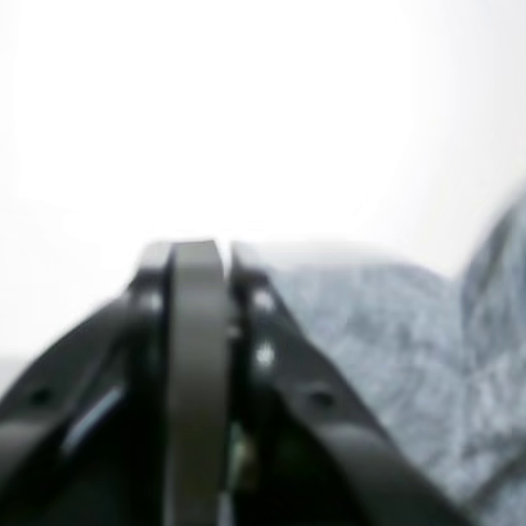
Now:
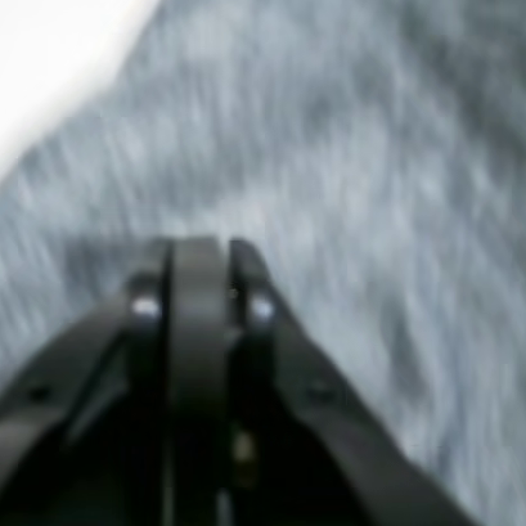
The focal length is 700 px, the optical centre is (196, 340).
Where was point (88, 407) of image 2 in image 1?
on the gripper
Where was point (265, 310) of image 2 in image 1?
on the gripper
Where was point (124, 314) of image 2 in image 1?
on the gripper
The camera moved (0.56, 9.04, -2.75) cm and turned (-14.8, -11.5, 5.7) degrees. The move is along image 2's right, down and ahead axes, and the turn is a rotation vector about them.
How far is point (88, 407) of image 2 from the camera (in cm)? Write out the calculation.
Same point in image 1: it moves with the camera, so can't triangulate
Estimated depth ≈ 8.8 cm
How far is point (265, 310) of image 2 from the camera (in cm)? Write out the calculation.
Same point in image 1: it moves with the camera, so can't triangulate
Estimated depth ≈ 10.2 cm
